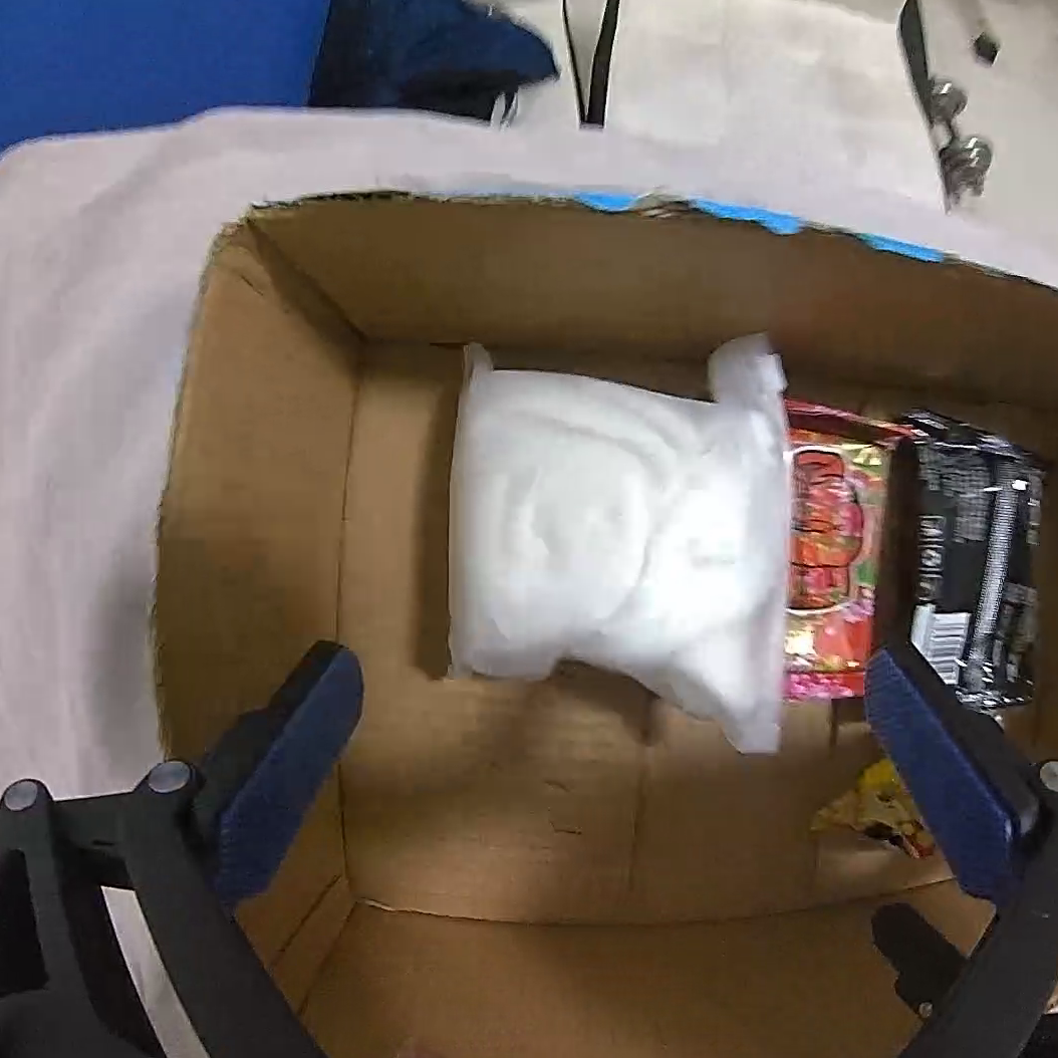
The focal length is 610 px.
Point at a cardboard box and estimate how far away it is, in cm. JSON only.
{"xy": [553, 881], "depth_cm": 20.8}
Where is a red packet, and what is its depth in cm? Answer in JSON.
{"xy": [837, 451], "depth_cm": 21.2}
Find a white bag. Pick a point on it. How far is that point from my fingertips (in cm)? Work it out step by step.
Where the fingertips would meet: at (608, 620), depth ≈ 13.1 cm
White bag: at (619, 524), depth ≈ 16.2 cm
Forward = object depth − fingertip depth = 16.2 − 13.1 = 3.1 cm
Right of the fingertips ≈ 0.3 cm
Down from the fingertips ≈ -1.8 cm
Straight-line distance = √(forward² + right² + down²) = √(3.1² + 0.3² + (-1.8)²) = 3.6 cm
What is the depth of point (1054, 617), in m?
0.228
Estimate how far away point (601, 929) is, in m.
0.201
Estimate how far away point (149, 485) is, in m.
0.205
